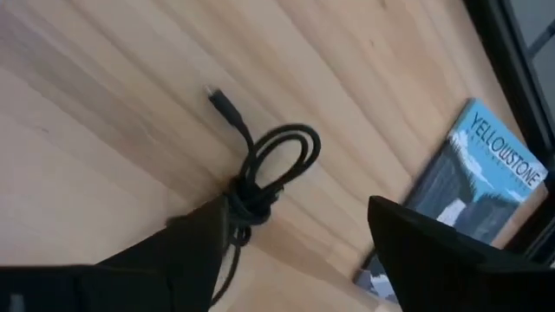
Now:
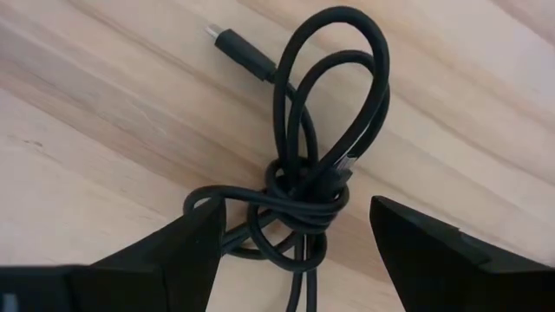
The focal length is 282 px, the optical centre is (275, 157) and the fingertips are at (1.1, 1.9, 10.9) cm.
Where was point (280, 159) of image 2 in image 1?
[240, 177]
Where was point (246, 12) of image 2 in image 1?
[227, 76]
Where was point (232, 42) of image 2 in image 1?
[221, 102]
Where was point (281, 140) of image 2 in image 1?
[243, 168]
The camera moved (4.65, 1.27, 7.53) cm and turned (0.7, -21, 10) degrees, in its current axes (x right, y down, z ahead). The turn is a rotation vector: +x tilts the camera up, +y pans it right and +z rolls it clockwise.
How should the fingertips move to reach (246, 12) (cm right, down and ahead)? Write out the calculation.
Match in image 1: (227, 76)
Lens distortion: small
Without the rotation = (227, 76) rotated by (-0.7, 21, -10) degrees = (318, 80)
Parallax in x = 318 - 246 = 72 px
Pixels from centre = 318 - 275 = 43 px
Depth = (focal length * move right - pixels from centre * move ahead) / parallax = (282 * 4.65 - 43 * 7.53) / 72 = (1311.3 - 323.79) / 72 = 987.51 / 72 = 13.7 cm
Right of the camera = (x - centre x) * depth / focal length = (246 - 275) * 13.7 / 282 = -1.4 cm
Down from the camera = (y - centre y) * depth / focal length = (12 - 157) * 13.7 / 282 = -7.0 cm
Offset = (right, down, depth) - fingertips = (-1.4, -7.0, 13.7) - (1.1, 1.9, 10.9) = (-2.5, -8.9, 2.8) cm
Between the fingers? no
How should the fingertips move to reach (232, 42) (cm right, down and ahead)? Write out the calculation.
Match in image 1: (221, 102)
Lens distortion: small
Without the rotation = (221, 102) rotated by (-0.7, 21, -10) degrees = (317, 107)
Parallax in x = 317 - 232 = 85 px
Pixels from centre = 317 - 275 = 42 px
Depth = (focal length * move right - pixels from centre * move ahead) / parallax = (282 * 4.65 - 42 * 7.53) / 85 = (1311.3 - 316.26) / 85 = 995.04 / 85 = 11.7 cm
Right of the camera = (x - centre x) * depth / focal length = (232 - 275) * 11.7 / 282 = -1.8 cm
Down from the camera = (y - centre y) * depth / focal length = (42 - 157) * 11.7 / 282 = -4.8 cm
Offset = (right, down, depth) - fingertips = (-1.8, -4.8, 11.7) - (1.1, 1.9, 10.9) = (-2.9, -6.7, 0.8) cm
Between the fingers? no
